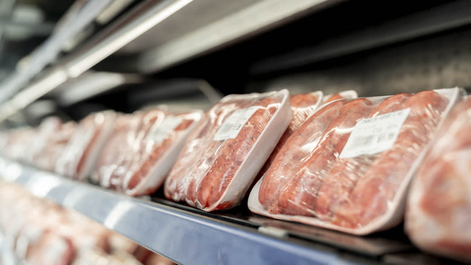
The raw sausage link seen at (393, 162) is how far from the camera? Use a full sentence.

The camera sees the raw sausage link seen at (393, 162) at a depth of 47.9 centimetres.

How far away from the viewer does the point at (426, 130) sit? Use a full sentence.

The camera's distance to the point at (426, 130) comes out to 49.2 centimetres.

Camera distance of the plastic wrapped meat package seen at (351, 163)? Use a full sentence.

The picture puts the plastic wrapped meat package seen at (351, 163) at a depth of 51.4 centimetres.

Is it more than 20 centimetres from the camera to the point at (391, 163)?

Yes.

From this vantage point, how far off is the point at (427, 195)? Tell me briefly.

The point at (427, 195) is at a depth of 42.5 centimetres.

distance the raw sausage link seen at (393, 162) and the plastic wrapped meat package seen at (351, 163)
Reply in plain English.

Straight-line distance, the raw sausage link seen at (393, 162) to the plastic wrapped meat package seen at (351, 163): 4.5 centimetres.

